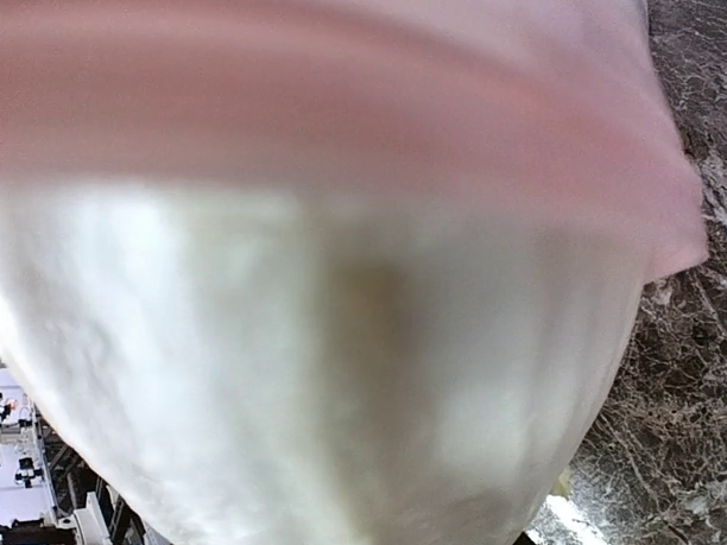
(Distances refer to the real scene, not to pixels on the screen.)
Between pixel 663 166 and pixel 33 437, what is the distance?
3579 mm

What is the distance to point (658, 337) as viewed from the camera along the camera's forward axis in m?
0.159

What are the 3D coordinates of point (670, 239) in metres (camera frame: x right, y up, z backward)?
(0.137, 0.015, -0.146)

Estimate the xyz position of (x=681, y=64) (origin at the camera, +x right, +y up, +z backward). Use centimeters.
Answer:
(16.7, 10.8, -14.9)

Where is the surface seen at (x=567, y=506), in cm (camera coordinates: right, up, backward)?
(11.1, -12.7, -17.7)

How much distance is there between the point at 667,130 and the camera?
0.498 feet

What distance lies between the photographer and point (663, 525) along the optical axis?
0.461ft

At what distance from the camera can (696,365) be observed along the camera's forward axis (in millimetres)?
145

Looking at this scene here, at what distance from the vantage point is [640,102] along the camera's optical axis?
15.0 cm

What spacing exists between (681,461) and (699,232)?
0.364 ft

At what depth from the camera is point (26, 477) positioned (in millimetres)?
2073

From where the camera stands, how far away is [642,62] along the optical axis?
15.4 cm

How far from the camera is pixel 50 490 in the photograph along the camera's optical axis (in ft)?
7.002

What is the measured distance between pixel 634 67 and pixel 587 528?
0.240m

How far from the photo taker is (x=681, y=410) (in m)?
0.147

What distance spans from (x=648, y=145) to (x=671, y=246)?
0.046 metres

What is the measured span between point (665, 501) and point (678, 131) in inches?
7.30
